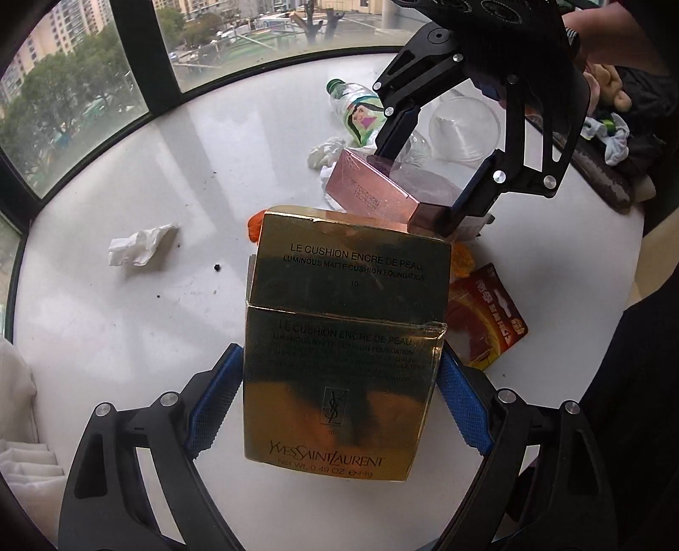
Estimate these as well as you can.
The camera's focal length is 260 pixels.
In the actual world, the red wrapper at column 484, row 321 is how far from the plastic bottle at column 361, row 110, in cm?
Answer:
25.7
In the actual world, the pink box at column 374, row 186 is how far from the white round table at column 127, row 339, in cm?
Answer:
26.7
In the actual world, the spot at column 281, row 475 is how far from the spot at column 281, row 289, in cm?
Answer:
16.2
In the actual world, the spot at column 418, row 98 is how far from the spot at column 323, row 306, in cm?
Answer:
14.5
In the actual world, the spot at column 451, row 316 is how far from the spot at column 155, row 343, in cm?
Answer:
26.7
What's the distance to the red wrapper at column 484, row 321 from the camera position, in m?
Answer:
0.201
